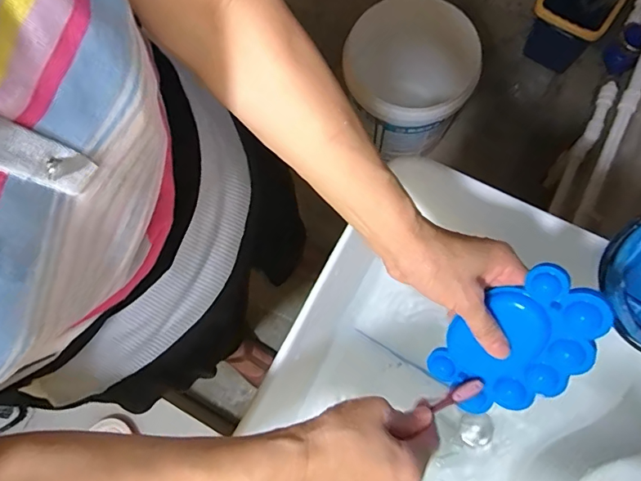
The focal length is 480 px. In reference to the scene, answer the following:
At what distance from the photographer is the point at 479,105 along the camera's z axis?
1.602m

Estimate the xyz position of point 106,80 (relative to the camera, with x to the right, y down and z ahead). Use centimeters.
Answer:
(-10.2, -7.6, 22.7)

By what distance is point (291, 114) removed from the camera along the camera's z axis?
0.337 meters

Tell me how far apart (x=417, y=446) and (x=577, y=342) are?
0.144 metres

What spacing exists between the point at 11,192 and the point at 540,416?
0.517 meters

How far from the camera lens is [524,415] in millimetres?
514

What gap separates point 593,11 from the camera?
4.296 ft

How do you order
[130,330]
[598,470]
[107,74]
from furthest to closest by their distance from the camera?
[598,470] → [130,330] → [107,74]

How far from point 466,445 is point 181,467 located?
1.078 ft

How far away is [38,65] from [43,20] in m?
0.018

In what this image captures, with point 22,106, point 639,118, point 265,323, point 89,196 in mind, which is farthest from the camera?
point 265,323

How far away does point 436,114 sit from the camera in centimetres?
113.6

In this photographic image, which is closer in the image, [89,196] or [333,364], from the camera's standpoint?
[89,196]

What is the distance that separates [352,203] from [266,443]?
18.1cm

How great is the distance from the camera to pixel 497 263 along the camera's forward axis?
1.208ft

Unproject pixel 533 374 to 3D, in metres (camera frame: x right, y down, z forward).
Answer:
(0.171, 0.108, 0.385)

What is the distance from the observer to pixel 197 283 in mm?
379

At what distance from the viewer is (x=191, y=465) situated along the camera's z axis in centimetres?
31.0

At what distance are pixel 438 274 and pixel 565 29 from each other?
1.218 meters

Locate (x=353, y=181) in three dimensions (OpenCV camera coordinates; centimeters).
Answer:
(2.4, -4.3, 34.9)

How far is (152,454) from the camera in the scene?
31.2 centimetres

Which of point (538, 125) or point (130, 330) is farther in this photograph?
point (538, 125)

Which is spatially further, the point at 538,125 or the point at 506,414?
the point at 538,125
